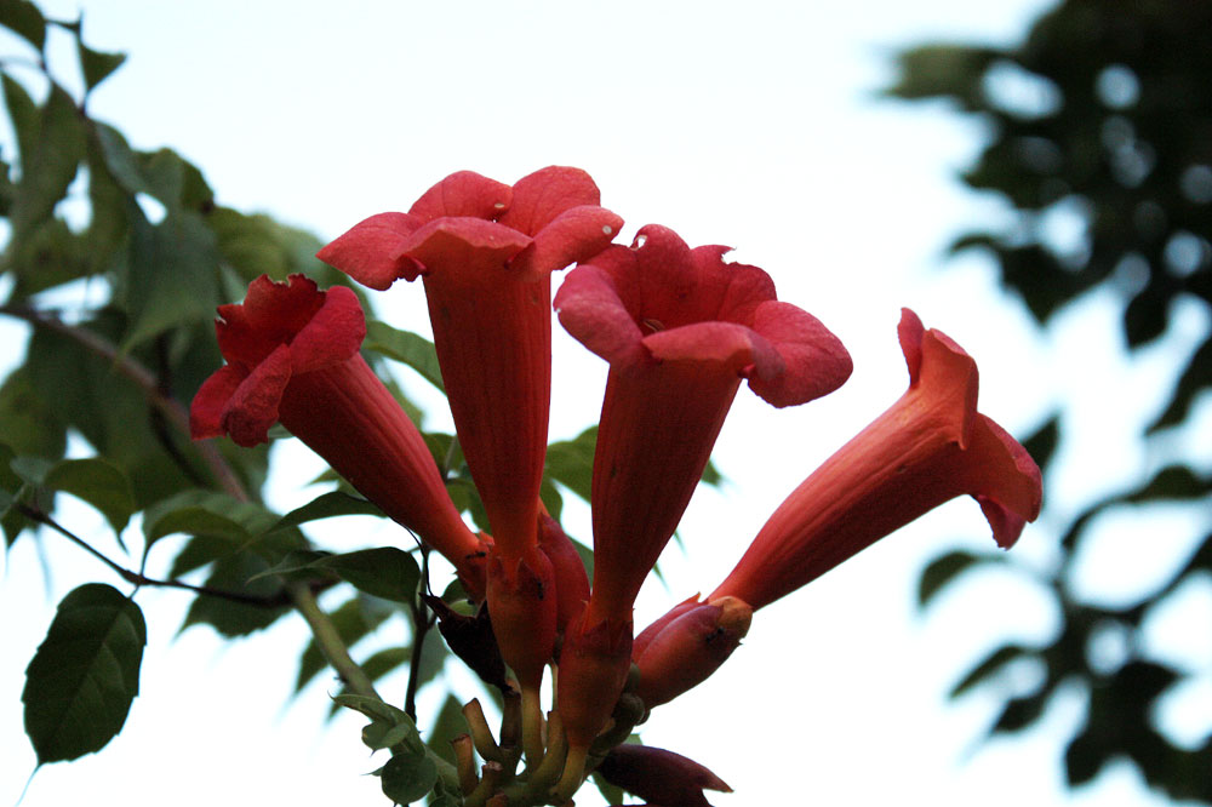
* **range the thin twig at (142, 577) to the flower tube at (667, 419):** 10 cm
* **range the trumpet vine flower cluster at (635, 458) to the unopened bud at (691, 648):** 3 cm
* **the unopened bud at (691, 648) distance to camera:** 23 cm
* **farther item, the thin twig at (142, 577) vs the flower tube at (667, 419):** the thin twig
* **the blurred leaf at (84, 673) vs pixel (788, 377) closest:** pixel (788, 377)
* **estimated depth of the trumpet vine flower cluster:** 22 cm
